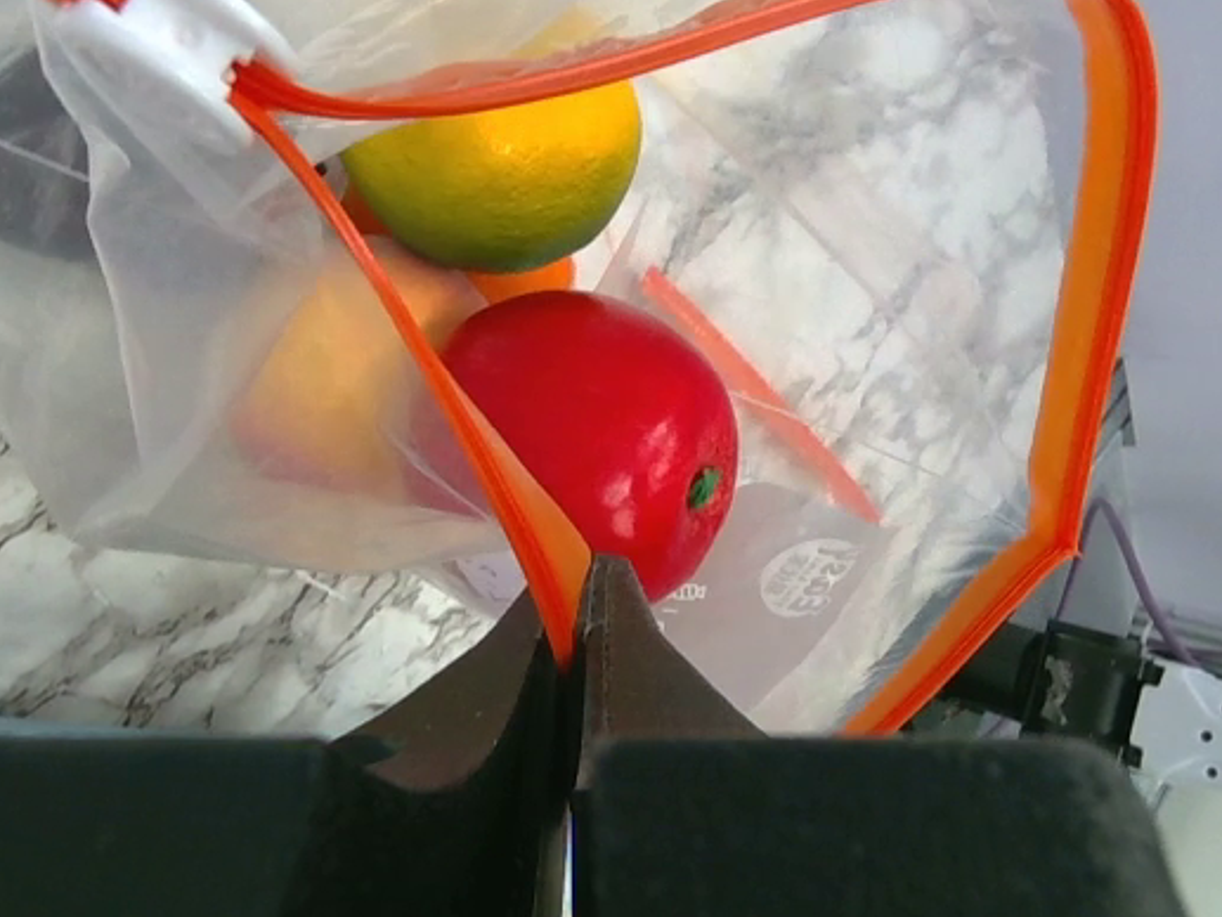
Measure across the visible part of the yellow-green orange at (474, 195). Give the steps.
Real size ≈ 6.6 cm
Edges: (373, 215), (638, 163)
Size in pixels = √((638 - 373)² + (215 - 163)²) = 270 px
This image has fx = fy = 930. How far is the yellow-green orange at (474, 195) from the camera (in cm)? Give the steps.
Distance = focal length · real size / size in pixels = 930 · 6.6 / 270 = 22.7 cm
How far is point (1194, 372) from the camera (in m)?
0.730
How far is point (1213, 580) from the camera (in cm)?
84.1
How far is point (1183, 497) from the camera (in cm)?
80.9
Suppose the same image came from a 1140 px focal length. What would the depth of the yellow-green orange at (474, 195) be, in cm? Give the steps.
Distance = focal length · real size / size in pixels = 1140 · 6.6 / 270 = 27.9 cm
